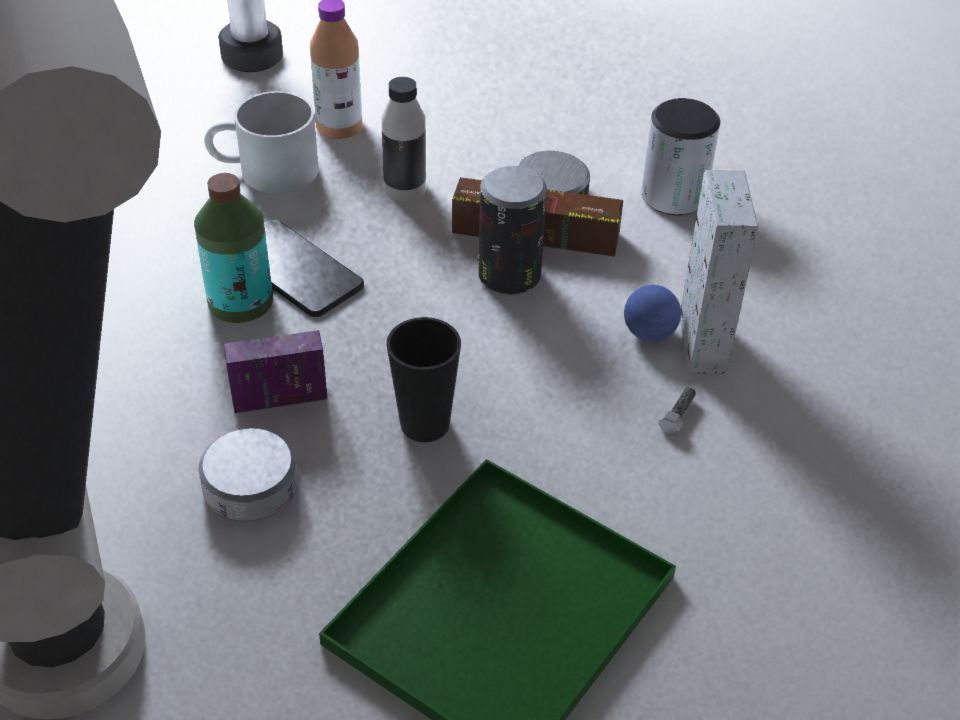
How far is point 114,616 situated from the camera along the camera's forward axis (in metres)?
1.06

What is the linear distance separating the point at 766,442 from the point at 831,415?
7.6cm

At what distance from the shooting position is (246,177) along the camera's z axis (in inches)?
59.08

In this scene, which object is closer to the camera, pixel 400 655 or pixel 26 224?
pixel 26 224

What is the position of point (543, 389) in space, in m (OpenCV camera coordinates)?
(0.061, 0.029, 1.290)

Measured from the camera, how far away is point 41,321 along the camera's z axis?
79.5 cm

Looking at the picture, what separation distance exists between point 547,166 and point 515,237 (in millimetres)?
188

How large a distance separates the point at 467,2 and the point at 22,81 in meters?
1.20

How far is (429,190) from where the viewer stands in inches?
59.27

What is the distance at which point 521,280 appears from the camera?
136.8 centimetres

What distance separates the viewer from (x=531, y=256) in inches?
53.21

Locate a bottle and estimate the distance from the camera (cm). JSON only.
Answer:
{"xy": [335, 73], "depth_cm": 150.7}

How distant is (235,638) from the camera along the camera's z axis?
1.09 metres

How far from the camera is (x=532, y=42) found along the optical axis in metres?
1.73

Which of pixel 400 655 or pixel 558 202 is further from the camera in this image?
pixel 558 202

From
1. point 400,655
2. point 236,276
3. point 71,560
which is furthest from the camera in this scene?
point 236,276

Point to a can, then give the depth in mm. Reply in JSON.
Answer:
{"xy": [511, 229], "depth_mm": 1318}

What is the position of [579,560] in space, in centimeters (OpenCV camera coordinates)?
(8.5, 17.2, 114.4)

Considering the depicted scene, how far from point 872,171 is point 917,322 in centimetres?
25.4
